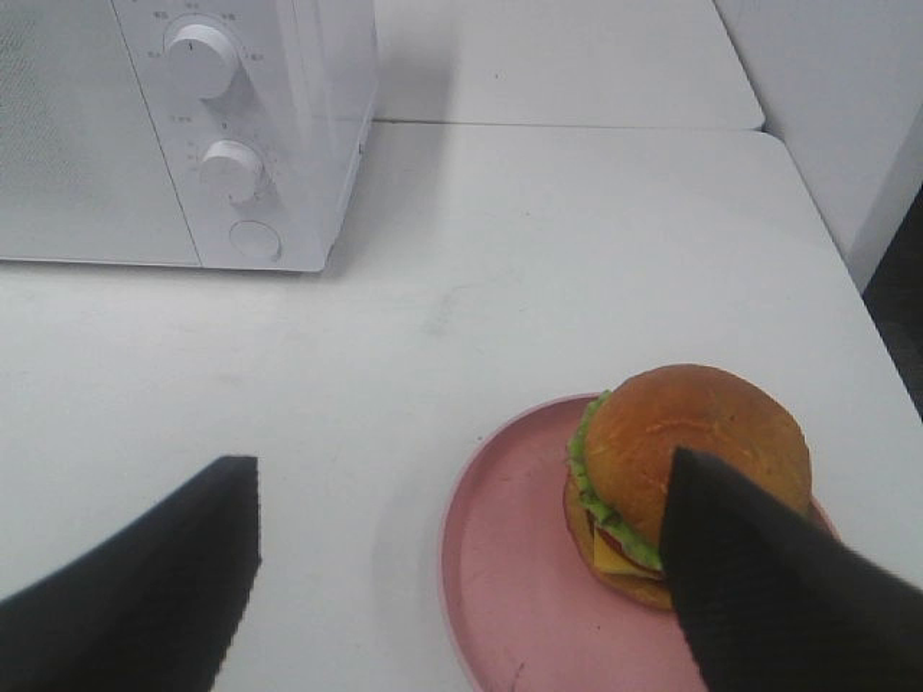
Question: Seen from the reverse side of a transparent slide of this photo, which side of the timer knob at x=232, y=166 is the burger on: left or right?
Answer: Left

Question: If the round button at x=204, y=58 were turned to face away from the burger, which way would it face in the image, left or right?
Answer: Left

Question: Which way should the gripper move sideways to bump into the round button at x=204, y=58, left or right, from the camera's view?
Answer: Left

Question: With a gradient filter shading the upper part of the frame, which of the burger or the timer knob receives heavier shading?
Answer: The timer knob

Question: After spinning the image a half circle, would the white microwave at x=178, y=133 lie left or right of centre?
Answer: Right

